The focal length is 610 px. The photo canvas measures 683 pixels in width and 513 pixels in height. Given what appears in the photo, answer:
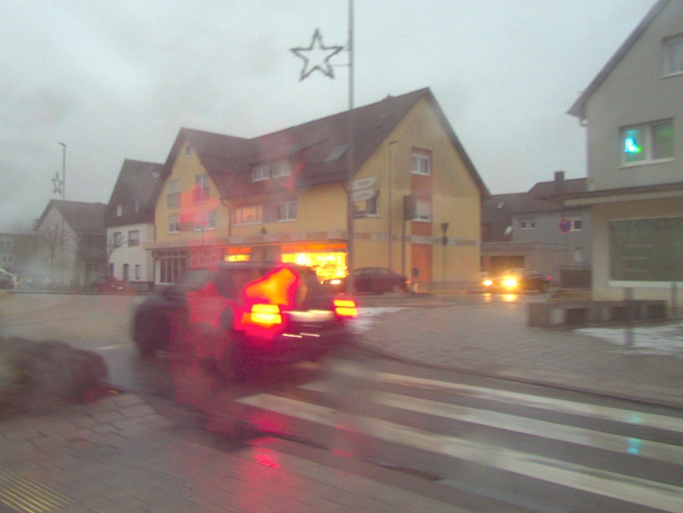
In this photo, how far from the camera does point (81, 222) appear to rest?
65748mm

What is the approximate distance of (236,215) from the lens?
139 feet

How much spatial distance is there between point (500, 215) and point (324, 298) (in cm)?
5882

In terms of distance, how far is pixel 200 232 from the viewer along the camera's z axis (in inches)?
1786

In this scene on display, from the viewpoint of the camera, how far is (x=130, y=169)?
56838 millimetres

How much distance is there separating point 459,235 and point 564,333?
29.3 m

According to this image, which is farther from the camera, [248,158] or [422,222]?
[248,158]

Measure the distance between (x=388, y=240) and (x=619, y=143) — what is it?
14.7m

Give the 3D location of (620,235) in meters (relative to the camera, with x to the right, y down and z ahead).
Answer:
(9.76, -0.76, 23.48)

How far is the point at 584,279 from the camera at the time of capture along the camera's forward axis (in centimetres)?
2689

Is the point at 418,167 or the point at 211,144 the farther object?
the point at 211,144

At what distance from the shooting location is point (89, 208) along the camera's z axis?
6951cm

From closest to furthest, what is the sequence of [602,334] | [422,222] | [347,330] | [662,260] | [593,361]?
[347,330] → [593,361] → [602,334] → [662,260] → [422,222]

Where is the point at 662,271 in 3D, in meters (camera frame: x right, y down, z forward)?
(10.60, 0.48, 22.42)

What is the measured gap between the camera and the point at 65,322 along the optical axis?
45.5 feet

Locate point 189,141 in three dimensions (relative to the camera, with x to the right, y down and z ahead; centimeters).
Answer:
(-1175, -863, 4580)

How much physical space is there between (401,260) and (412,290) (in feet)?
27.1

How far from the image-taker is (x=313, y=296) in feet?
23.3

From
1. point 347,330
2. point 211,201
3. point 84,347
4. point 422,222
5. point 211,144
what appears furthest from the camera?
point 211,144

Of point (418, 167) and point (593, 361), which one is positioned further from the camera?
point (418, 167)

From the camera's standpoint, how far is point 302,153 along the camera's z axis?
38832mm

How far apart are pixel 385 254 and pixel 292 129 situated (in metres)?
15.8

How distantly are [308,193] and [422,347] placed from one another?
27064 mm
